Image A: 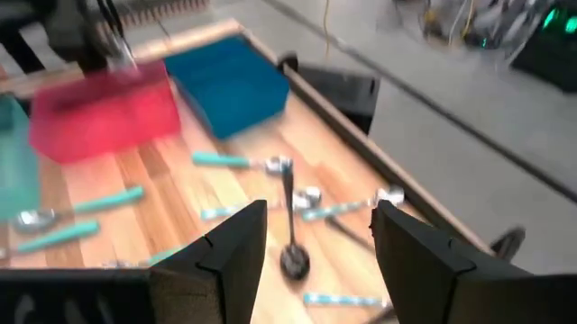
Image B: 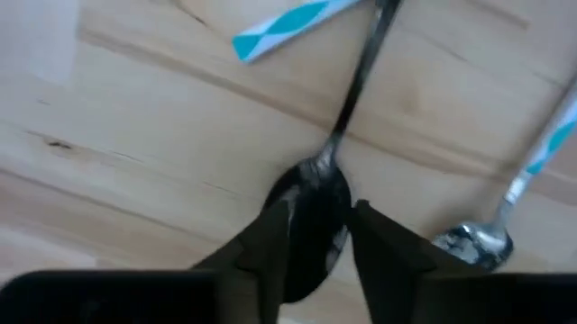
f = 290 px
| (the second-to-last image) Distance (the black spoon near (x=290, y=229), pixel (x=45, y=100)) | 22.8 in |
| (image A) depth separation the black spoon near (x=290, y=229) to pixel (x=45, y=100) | 5.4 in |
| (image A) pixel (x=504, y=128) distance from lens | 73.6 in |
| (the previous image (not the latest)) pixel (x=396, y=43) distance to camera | 99.4 in |
